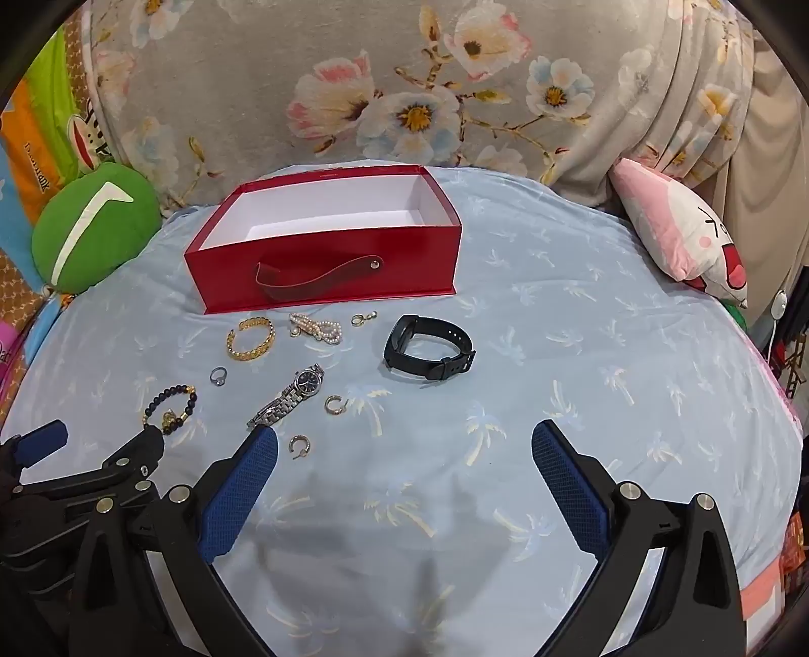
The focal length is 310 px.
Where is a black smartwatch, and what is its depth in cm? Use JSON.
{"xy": [434, 370], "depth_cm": 27.4}
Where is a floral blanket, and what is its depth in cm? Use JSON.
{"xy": [574, 112], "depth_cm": 48.3}
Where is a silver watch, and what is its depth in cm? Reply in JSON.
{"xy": [307, 382], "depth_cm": 27.3}
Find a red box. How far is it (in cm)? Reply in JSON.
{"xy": [324, 236], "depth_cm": 30.6}
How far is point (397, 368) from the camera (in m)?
0.285
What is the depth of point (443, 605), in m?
0.152
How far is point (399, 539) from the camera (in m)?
0.187
